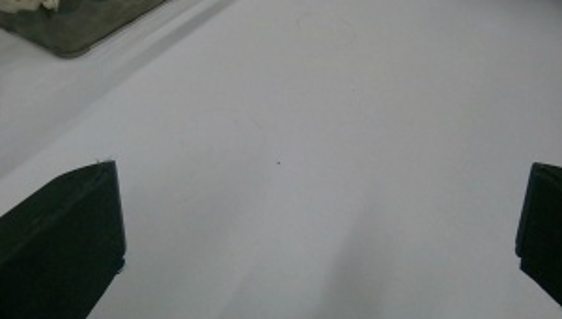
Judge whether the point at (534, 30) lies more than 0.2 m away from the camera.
Yep
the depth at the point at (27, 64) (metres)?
That's 0.201 m.
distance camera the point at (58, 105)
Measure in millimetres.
187 mm.
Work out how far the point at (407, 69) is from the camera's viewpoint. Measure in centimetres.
Maybe 24.6 cm.
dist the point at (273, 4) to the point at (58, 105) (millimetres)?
Roughly 154 mm.
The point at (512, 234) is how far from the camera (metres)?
Depth: 0.176 m.
